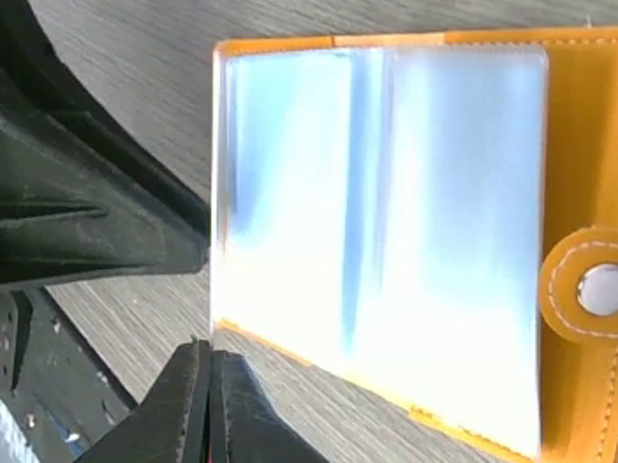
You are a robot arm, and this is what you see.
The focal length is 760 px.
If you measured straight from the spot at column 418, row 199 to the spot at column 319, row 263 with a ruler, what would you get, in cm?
4.6 cm
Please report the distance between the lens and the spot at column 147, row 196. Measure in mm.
241 mm
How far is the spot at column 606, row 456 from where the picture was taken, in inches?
6.9 in
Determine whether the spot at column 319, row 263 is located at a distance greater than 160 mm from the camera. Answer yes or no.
Yes
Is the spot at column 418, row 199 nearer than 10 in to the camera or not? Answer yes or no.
Yes
